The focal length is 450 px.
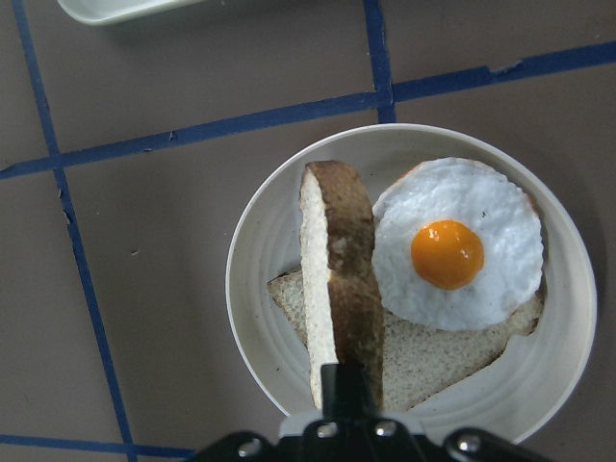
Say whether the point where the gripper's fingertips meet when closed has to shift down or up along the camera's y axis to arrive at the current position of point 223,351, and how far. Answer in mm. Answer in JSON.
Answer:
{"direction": "down", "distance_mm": 24}

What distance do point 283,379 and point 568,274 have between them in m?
0.171

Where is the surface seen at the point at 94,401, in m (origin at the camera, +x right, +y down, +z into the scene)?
(-0.170, 0.134, 0.353)

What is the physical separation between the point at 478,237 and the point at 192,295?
0.623 feet

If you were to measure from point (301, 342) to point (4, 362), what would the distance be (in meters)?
0.273

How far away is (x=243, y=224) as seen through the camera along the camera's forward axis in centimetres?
25.4

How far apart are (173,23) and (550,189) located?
23.3cm

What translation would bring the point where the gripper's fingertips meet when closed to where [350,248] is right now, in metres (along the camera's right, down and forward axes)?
(0.003, -0.052, 0.003)

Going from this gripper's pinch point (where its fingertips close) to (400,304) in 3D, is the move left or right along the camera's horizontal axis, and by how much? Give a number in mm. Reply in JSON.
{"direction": "right", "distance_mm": 35}

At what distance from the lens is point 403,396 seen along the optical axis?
0.246 meters

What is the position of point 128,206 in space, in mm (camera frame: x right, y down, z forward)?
(-124, -18, 307)

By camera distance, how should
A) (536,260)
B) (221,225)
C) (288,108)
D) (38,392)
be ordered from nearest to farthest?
(536,260) → (288,108) → (221,225) → (38,392)

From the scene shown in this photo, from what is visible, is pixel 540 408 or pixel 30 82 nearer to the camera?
pixel 540 408

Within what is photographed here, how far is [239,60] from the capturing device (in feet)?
0.860

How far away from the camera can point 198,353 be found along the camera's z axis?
31.3cm

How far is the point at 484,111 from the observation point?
0.232 m

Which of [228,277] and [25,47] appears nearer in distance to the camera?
[228,277]

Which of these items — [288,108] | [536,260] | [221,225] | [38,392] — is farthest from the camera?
[38,392]

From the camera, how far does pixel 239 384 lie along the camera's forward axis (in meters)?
0.309

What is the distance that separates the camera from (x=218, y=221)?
290mm

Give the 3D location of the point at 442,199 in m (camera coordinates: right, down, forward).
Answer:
(0.066, -0.016, 0.222)

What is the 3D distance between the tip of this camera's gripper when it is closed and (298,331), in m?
0.107

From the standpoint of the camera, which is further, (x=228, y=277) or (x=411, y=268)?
(x=228, y=277)

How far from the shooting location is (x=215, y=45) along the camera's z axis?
264 mm

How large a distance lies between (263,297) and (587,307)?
0.565 ft

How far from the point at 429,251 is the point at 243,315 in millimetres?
118

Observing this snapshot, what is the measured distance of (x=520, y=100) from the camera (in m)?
0.225
